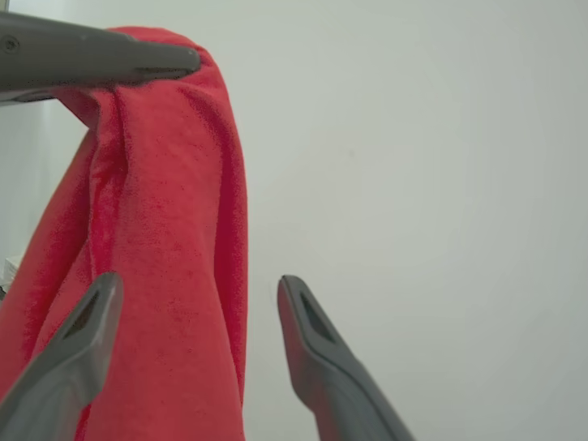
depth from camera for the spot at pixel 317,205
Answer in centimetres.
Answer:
60
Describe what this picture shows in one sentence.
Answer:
A grey gripper at the upper left holds up a hanging piece of red fabric, with two more grey gripper fingers spread open at the bottom and a plain pale background behind.
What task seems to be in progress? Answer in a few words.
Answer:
Handling red fabric with two grippers
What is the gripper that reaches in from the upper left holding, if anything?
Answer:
It is pinching a piece of red cloth.
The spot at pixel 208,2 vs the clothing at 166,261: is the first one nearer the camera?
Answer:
No.
